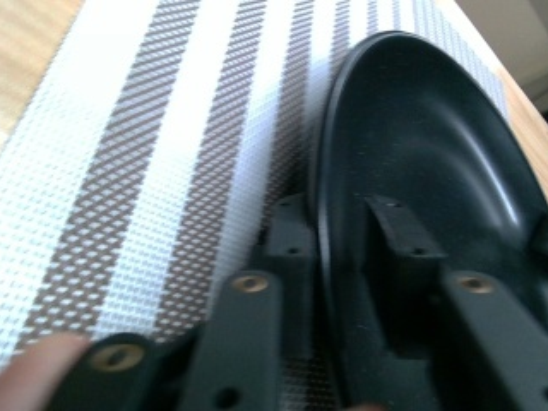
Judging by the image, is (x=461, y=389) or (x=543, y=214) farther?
(x=543, y=214)

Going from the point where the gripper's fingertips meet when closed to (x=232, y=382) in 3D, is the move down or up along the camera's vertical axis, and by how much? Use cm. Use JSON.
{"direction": "down", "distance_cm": 1.6}

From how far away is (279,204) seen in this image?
95 millimetres

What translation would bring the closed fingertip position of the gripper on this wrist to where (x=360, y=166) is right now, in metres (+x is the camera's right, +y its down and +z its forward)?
(0.017, -0.023, 0.039)

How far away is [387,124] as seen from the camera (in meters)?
0.176

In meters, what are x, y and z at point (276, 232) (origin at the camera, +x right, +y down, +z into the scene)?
(0.001, 0.006, 0.085)

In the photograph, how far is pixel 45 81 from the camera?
84 mm

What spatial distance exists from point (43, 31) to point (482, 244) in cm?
20.3

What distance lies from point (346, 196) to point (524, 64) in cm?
206.4

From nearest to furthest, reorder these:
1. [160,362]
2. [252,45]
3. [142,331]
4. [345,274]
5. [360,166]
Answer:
1. [160,362]
2. [142,331]
3. [345,274]
4. [252,45]
5. [360,166]

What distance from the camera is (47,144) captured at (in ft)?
0.265

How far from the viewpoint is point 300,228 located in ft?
0.284

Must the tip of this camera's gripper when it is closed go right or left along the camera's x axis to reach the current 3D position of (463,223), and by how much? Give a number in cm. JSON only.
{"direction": "right", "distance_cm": 8.1}

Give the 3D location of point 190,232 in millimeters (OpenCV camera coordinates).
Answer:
(-20, 7, 95)

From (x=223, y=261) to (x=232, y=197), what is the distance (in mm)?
18

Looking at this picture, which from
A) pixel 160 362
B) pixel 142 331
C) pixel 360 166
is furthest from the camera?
pixel 360 166

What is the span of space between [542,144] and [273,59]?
1.214ft

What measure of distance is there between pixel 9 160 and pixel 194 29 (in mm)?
64

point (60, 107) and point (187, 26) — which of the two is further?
point (187, 26)

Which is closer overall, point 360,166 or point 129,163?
point 129,163

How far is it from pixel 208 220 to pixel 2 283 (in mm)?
44

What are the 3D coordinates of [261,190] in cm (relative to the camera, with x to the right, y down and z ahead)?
(-0.3, -0.4, 10.5)

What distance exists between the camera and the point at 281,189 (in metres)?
0.100

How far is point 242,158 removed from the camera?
0.366 feet

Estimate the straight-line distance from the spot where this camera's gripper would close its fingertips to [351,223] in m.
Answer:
0.013

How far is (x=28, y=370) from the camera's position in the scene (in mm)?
56

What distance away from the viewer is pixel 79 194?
3.21 inches
